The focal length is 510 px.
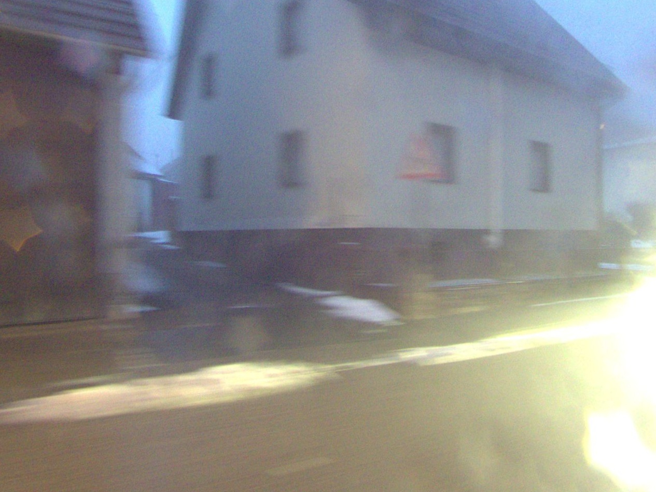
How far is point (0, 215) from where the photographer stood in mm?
6785

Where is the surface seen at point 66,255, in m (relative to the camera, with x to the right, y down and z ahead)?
(-3.79, 0.14, 7.24)

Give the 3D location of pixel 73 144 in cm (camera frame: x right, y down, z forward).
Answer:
(-369, -141, 721)

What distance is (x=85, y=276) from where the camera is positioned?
7.43m

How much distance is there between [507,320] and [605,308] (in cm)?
257

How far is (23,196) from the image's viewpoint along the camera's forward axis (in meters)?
6.90

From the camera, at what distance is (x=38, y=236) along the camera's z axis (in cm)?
704

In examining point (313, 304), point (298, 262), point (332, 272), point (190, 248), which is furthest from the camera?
point (190, 248)

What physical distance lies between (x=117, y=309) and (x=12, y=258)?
1.59m

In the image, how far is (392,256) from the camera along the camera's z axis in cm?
855

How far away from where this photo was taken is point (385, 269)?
8.41 m

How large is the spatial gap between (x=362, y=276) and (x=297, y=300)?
4.74 ft

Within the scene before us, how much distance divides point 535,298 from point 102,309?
803 centimetres

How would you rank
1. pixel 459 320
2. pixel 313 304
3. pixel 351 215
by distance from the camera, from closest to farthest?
pixel 459 320 → pixel 313 304 → pixel 351 215

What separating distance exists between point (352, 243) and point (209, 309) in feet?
9.91

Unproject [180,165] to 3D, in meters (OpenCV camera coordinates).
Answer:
(-4.86, -2.54, 16.50)

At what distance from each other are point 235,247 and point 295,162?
3295 mm

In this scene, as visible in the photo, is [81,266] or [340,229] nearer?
[81,266]

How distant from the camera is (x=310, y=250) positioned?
434 inches

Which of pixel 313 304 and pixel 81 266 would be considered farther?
pixel 313 304

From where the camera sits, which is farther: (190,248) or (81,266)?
(190,248)

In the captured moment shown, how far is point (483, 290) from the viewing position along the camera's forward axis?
381 inches

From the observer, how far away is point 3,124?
6725 millimetres
